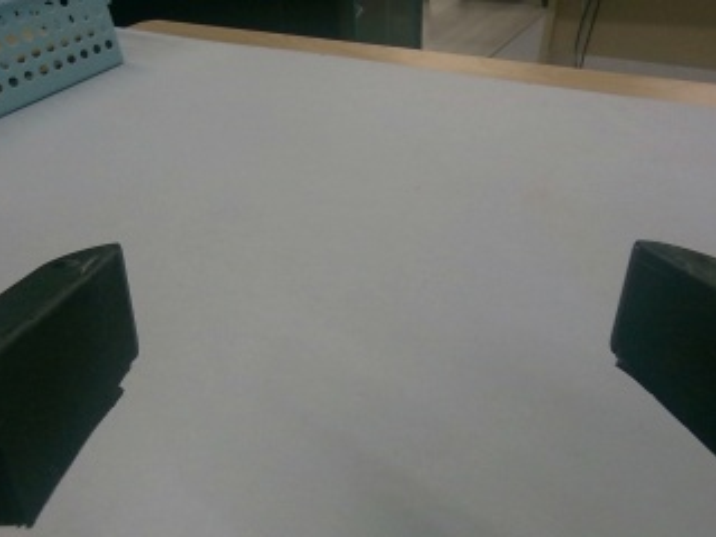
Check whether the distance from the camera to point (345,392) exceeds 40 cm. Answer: no
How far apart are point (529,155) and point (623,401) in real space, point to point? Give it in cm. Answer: Close to 18.0 cm.
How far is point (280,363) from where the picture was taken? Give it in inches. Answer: Approximately 7.8 in.
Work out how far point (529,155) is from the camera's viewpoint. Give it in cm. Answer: Approximately 31.0 cm.
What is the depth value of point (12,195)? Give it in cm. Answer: Looks like 31.4 cm.
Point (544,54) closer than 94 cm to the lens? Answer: no
